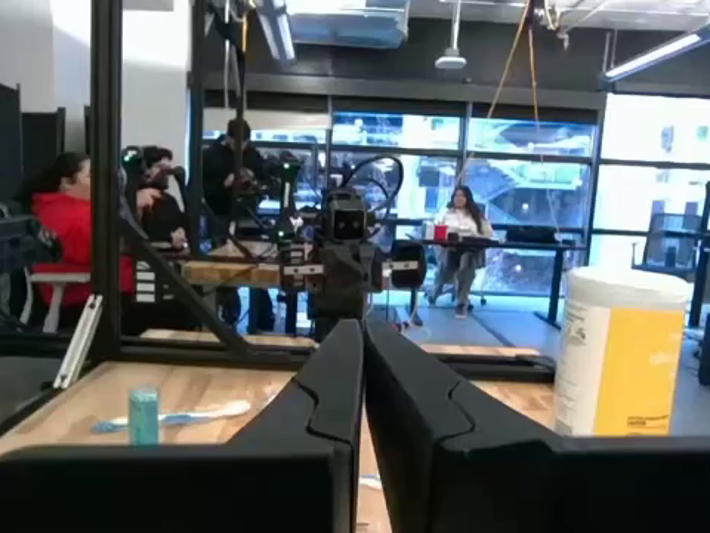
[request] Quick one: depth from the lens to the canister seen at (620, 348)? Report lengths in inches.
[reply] 19 inches
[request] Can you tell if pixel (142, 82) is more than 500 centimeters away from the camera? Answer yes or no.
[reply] No
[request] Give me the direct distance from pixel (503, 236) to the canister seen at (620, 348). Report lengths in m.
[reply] 4.36 meters
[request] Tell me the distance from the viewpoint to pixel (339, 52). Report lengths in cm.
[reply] 443 centimeters
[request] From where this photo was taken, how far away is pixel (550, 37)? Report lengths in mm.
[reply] 4527 millimeters
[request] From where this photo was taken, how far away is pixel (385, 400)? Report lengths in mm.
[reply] 85 millimeters
